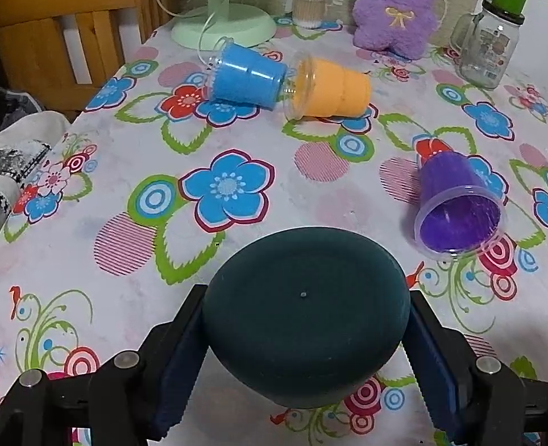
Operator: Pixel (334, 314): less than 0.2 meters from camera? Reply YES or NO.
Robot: YES
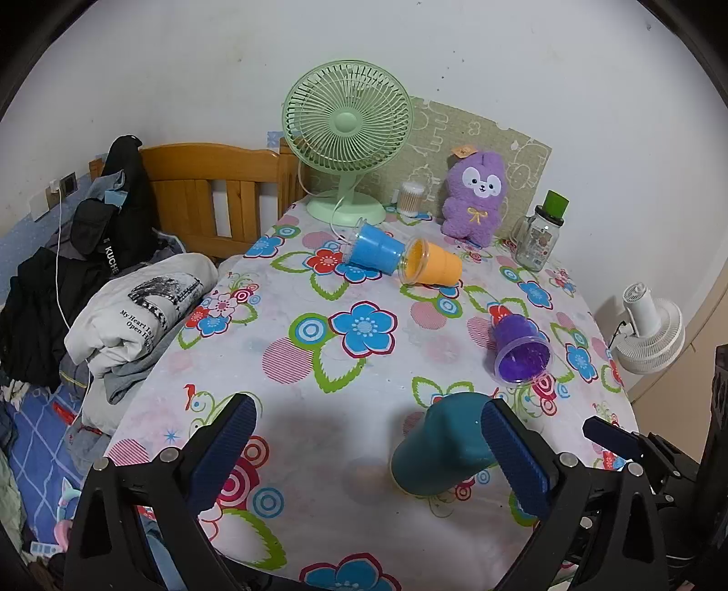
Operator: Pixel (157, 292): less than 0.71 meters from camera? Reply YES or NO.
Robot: YES
